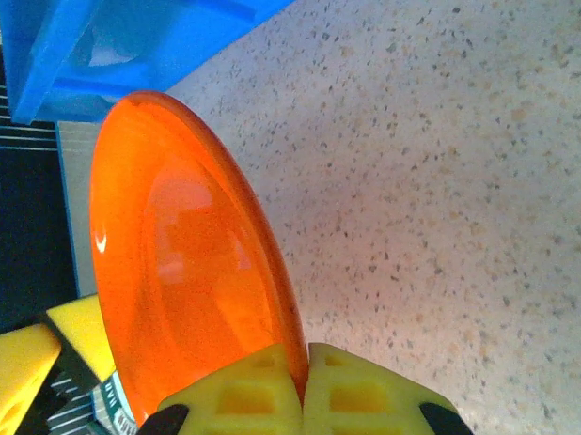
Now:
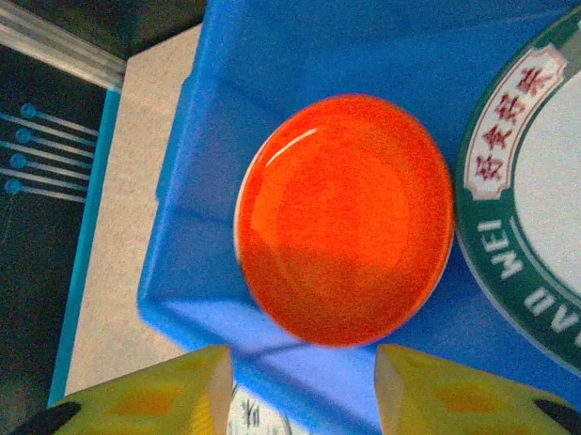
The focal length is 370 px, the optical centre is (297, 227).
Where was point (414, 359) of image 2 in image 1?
on the gripper
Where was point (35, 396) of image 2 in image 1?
hidden
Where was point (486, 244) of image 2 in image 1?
out of view
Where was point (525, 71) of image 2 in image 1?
out of view
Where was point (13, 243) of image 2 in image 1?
[9, 192]
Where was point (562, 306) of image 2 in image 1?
out of view
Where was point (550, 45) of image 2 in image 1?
out of view
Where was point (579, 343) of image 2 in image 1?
out of view
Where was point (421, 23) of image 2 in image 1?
out of view
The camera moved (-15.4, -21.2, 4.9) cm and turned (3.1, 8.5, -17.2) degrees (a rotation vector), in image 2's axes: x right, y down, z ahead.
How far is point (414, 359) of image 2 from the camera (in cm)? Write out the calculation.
Match in image 1: it moves with the camera, so can't triangulate
Depth by eye ≈ 8.0 cm
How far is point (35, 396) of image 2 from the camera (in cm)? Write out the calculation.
Match in image 1: hidden, so can't triangulate
Depth by eye ≈ 55.1 cm
